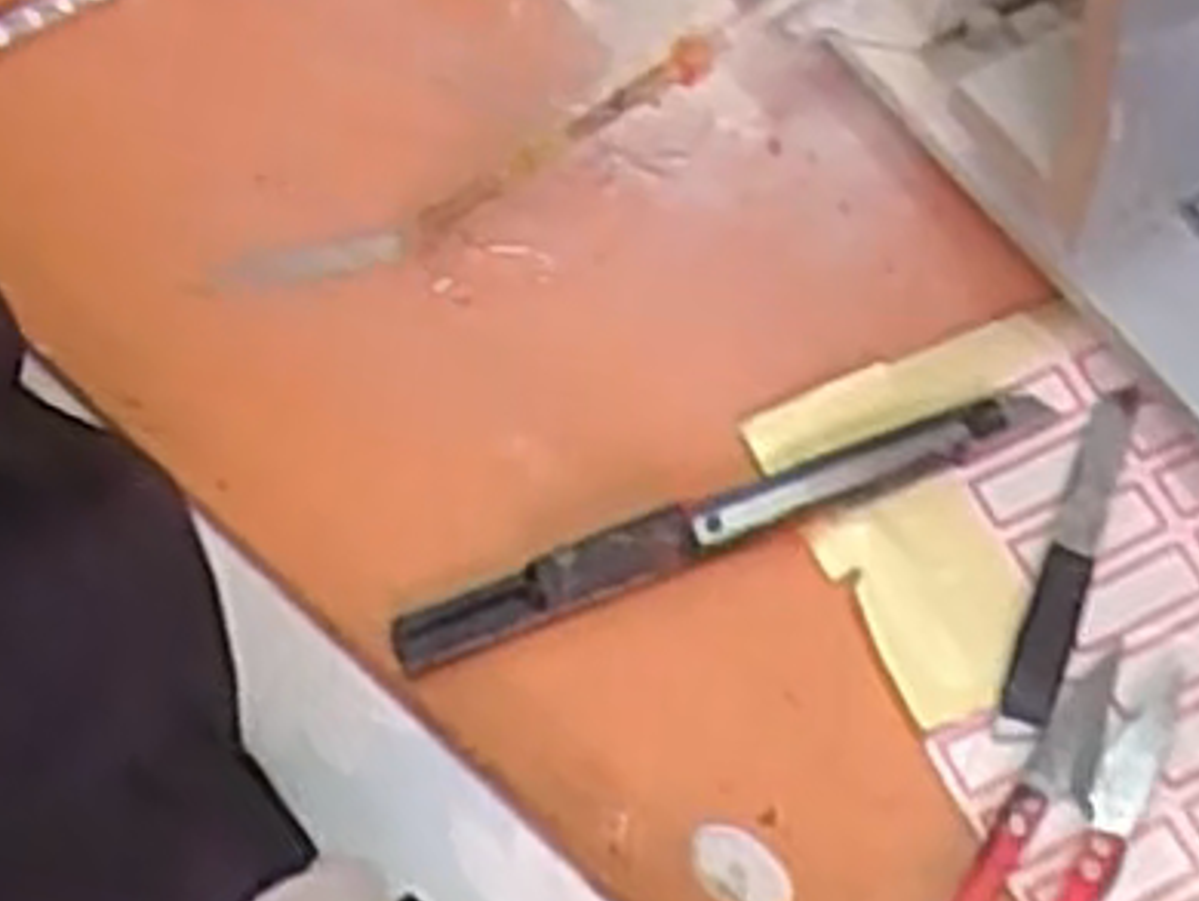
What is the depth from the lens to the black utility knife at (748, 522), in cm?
39.2
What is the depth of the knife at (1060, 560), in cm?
39.8
